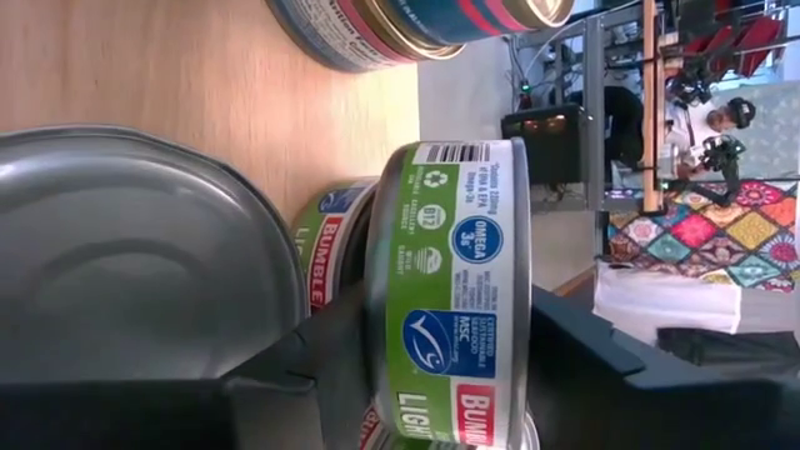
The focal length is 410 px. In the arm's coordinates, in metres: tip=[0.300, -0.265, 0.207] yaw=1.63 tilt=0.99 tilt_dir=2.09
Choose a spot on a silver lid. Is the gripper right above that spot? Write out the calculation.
Silver lid: at (126, 264)
Going straight down, the gripper lands at: (332, 282)
Gap right in the picture ≈ -0.055 m
Gap up in the picture ≈ 0.008 m
Picture right, in the arm's axes = (cos(yaw), sin(yaw)) = (cos(1.63), sin(1.63)) = (-0.059, 0.998)
Picture up, in the arm's axes = (-sin(yaw), cos(yaw)) = (-0.998, -0.059)
Move = gap right × picture right + gap up × picture up = -0.055 × (-0.059, 0.998) + 0.008 × (-0.998, -0.059) = (-0.005, -0.055) m
Target = tip + move = (0.300, -0.265) + (-0.005, -0.055) = (0.295, -0.320) m
Distance to move = √((-0.005)² + (-0.055)²) = 0.055 m
Lined up (within 0.02 m)? 0.055 ≥ 0.02, so no
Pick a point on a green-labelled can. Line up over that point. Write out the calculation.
Green-labelled can: at (456, 251)
Going straight down, the gripper lands at: (332, 282)
Gap right in the picture ≈ -0.022 m, ignoring height (the point only appears right of the landing spot because of the viewpoint)
Gap up in the picture ≈ 0.012 m
Picture right, in the arm's axes = (cos(yaw), sin(yaw)) = (cos(1.63), sin(1.63)) = (-0.059, 0.998)
Picture up, in the arm's axes = (-sin(yaw), cos(yaw)) = (-0.998, -0.059)
Move = gap right × picture right + gap up × picture up = -0.022 × (-0.059, 0.998) + 0.012 × (-0.998, -0.059) = (-0.011, -0.023) m
Target = tip + move = (0.300, -0.265) + (-0.011, -0.023) = (0.289, -0.288) m
Distance to move = √((-0.011)² + (-0.023)²) = 0.025 m
Already lined up (within 0.02 m)? 0.025 ≥ 0.02, so no
